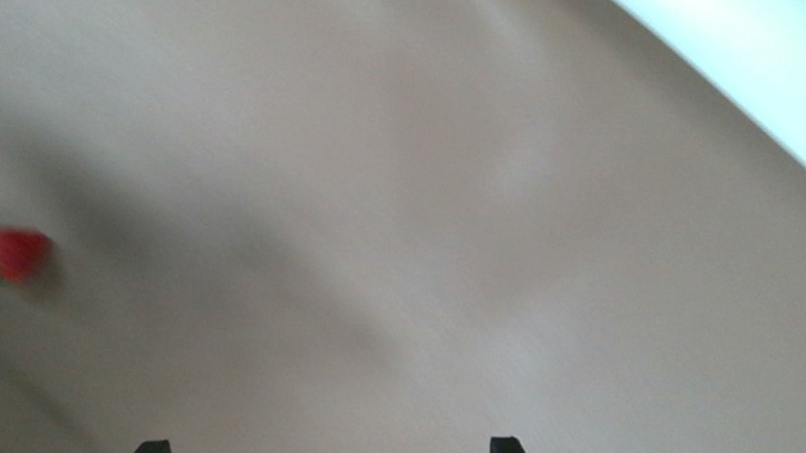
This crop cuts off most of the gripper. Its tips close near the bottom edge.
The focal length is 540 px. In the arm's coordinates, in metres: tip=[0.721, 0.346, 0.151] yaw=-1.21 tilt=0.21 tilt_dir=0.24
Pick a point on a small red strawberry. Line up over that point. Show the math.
Small red strawberry: pixel (7, 254)
Where the gripper would land: (340, 377)
Error right in the picture ≈ -0.189 m
Error up in the picture ≈ 0.074 m
Picture right, in the arm's axes = (cos(yaw), sin(yaw)) = (cos(-1.21), sin(-1.21)) = (0.353, -0.936)
Picture up, in the arm's axes = (-sin(yaw), cos(yaw)) = (0.936, 0.353)
Move = error right × picture right + error up × picture up = -0.189 × (0.353, -0.936) + 0.074 × (0.936, 0.353) = (0.003, 0.203) m
Goal = tip + move = (0.721, 0.346) + (0.003, 0.203) = (0.724, 0.549) m
Distance to move = √(0.003² + 0.203²) = 0.203 m
Lined up already (within 0.02 m)? 0.203 ≥ 0.02, so no
